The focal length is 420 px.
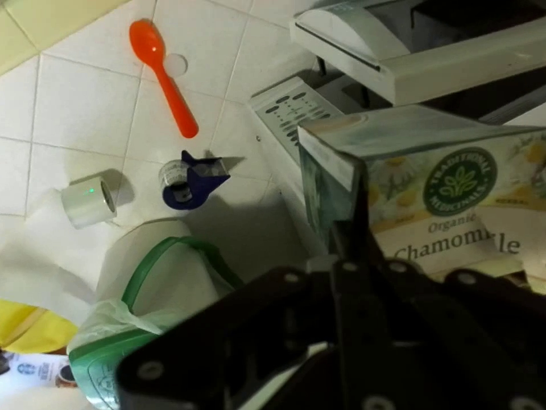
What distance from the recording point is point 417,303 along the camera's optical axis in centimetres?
10.2

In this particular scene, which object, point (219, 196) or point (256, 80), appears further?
point (219, 196)

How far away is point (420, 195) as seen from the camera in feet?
0.553

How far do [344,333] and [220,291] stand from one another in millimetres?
470

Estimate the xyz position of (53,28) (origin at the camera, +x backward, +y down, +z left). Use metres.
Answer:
(-0.455, -0.192, 0.239)

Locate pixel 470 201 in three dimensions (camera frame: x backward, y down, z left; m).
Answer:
(-0.174, -0.001, -0.082)

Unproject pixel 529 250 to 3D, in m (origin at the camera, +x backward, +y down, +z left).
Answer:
(-0.181, 0.020, -0.111)

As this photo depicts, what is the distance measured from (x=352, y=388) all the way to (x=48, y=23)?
1.673 feet

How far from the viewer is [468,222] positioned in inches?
6.95

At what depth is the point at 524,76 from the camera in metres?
0.429

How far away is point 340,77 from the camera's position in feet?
1.985

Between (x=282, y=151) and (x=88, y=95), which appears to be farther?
(x=88, y=95)

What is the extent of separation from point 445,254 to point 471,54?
0.232m

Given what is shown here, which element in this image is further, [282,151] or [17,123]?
[17,123]

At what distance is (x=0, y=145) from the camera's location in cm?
50.2

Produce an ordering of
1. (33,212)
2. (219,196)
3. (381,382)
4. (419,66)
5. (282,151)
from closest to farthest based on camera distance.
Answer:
1. (381,382)
2. (419,66)
3. (282,151)
4. (33,212)
5. (219,196)

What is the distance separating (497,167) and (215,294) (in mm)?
391

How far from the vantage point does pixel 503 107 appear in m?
0.414

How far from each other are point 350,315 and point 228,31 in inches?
19.38

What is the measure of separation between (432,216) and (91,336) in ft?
1.264

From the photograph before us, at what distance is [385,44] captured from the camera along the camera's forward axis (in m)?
0.355

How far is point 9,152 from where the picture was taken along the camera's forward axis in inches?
20.07

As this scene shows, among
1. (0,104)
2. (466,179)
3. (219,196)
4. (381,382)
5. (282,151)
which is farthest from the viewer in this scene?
(219,196)
